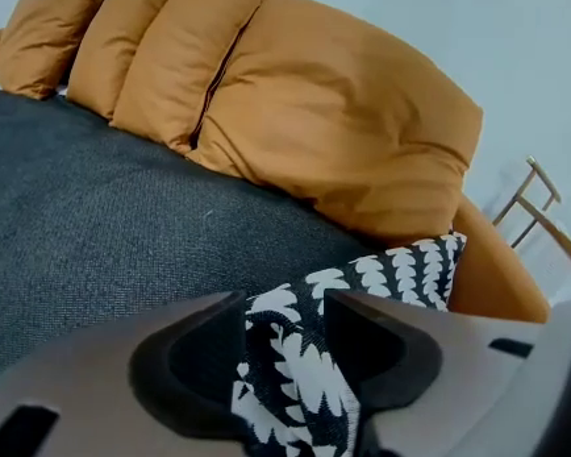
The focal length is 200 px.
<question>Say which is more distant from the camera: point <123, 265> or point <299, 119>.</question>
<answer>point <299, 119></answer>
<question>which of point <212, 270> and point <262, 315> does the camera see from farther away</question>
<answer>point <212, 270></answer>
<question>From the camera's point of view, which is nearer: point <363, 221> or point <396, 287>?</question>
<answer>point <396, 287></answer>
<question>Depth reading at point <449, 84>? No need to be exact.</question>
<answer>25 centimetres</answer>
<question>If I drew a straight line from point <299, 119> to point <449, 84>, how long would it be? No need to be exact.</question>
<answer>30 centimetres</answer>
<question>Find the real distance, not the image one, between point <212, 270> and point <363, 221>. No need to be exact.</question>
<answer>24 centimetres</answer>
